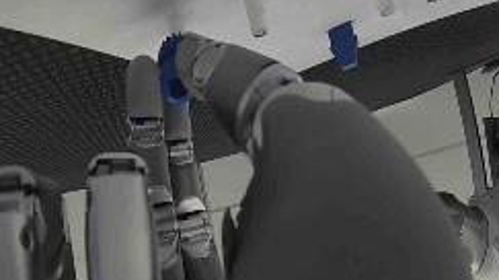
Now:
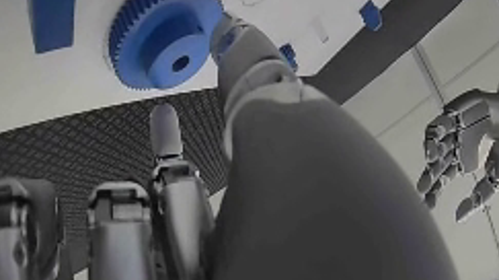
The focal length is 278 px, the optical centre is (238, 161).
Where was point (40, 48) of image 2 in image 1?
moved
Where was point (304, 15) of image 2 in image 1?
out of view
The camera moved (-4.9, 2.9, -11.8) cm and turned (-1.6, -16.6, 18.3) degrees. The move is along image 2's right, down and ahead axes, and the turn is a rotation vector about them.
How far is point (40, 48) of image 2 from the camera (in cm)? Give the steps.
Same point in image 1: it moved, so can't triangulate
Depth by eye ~ 7.1 cm
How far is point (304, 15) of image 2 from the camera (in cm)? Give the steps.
Same point in image 1: out of view, so can't triangulate
Depth by eye ~ 22.2 cm
